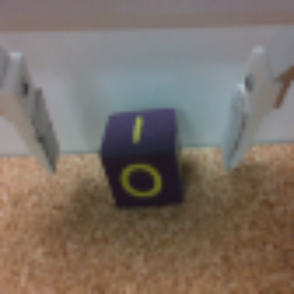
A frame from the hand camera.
1. Planning a pinch grasp: is the block @ (141, 152) narrower than the 6 cm finger gap?
yes
2. What distance is the block @ (141, 152) from the camera at? [centimeters]
16.8 cm
